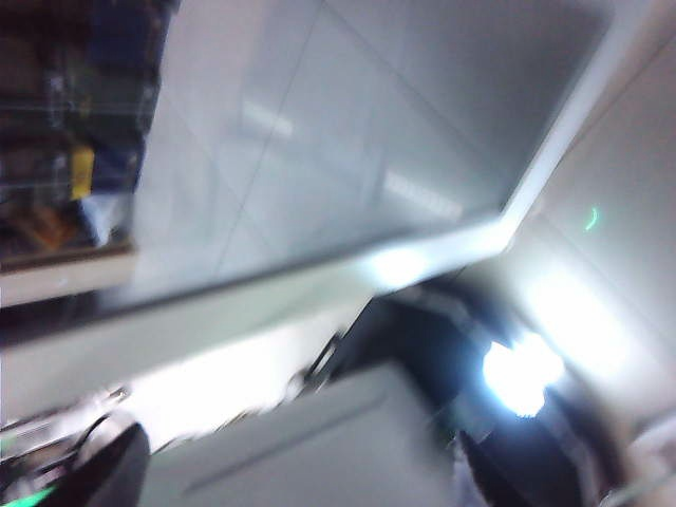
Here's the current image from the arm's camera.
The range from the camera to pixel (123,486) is 8.4 centimeters.
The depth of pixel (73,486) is 7.6 centimeters.
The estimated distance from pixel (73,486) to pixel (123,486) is 1.0 centimeters.
